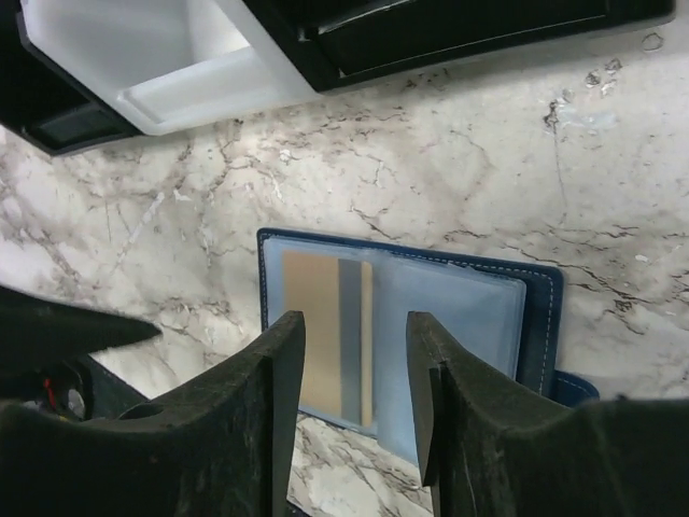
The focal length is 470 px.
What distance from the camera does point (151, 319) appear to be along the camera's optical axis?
359 mm

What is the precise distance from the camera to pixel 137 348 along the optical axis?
0.382 m

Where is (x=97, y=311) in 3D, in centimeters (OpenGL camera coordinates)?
(-9.3, -2.0, -18.2)

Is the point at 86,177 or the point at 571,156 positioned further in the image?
the point at 86,177

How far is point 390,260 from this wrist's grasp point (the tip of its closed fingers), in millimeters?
63

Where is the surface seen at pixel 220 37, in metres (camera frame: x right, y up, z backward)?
(-0.065, 0.117, -0.252)

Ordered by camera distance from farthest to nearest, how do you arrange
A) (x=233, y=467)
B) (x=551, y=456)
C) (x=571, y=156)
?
(x=571, y=156)
(x=233, y=467)
(x=551, y=456)

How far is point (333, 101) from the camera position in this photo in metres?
0.218

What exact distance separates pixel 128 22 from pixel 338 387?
21.3 centimetres

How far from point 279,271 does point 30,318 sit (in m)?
0.113

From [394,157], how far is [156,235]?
201 millimetres

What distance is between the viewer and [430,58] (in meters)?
0.152

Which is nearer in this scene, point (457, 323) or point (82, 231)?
point (457, 323)

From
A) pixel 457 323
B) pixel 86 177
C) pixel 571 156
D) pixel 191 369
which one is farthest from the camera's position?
pixel 86 177

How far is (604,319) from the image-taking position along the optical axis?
16.2 centimetres

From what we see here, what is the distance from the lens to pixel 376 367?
22.8 cm

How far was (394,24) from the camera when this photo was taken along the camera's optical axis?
14.7cm

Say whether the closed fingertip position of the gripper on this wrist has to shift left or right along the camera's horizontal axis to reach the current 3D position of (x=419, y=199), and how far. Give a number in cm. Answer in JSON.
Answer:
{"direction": "right", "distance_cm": 2.8}

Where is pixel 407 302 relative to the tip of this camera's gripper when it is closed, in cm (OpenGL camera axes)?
(2.5, 0.0, -6.1)

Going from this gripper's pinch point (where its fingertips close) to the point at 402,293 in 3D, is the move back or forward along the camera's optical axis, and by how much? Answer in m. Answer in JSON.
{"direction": "forward", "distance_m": 0.062}

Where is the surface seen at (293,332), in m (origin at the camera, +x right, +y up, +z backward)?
(-0.013, -0.020, -0.126)

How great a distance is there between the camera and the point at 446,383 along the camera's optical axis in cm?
8.9

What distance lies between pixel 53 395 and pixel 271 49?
46.9 centimetres

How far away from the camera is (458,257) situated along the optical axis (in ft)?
0.634

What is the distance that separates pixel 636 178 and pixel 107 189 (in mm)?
347

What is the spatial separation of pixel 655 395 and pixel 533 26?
0.130m

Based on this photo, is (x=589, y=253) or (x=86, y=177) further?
(x=86, y=177)
